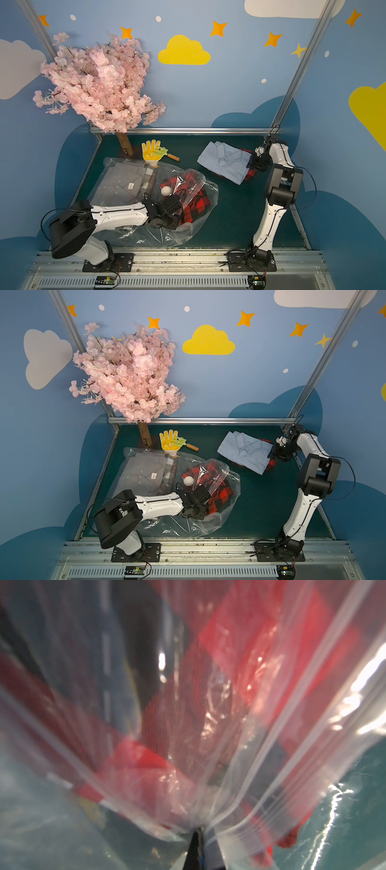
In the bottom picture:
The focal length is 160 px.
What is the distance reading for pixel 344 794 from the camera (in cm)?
10.6

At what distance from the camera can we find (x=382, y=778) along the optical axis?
10.7 cm

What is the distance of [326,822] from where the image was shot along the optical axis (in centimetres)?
11.2

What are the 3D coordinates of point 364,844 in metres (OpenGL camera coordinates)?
(0.143, -0.093, -0.123)

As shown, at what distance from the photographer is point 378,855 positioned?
128 millimetres

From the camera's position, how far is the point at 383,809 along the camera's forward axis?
117 mm

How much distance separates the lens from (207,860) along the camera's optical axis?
0.07 meters

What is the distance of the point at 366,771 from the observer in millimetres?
102

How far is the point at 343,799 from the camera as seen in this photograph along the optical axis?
0.11m

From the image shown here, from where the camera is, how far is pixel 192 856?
0.07 metres

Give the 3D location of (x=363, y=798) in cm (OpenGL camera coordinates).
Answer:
(13.0, -5.2, -11.2)
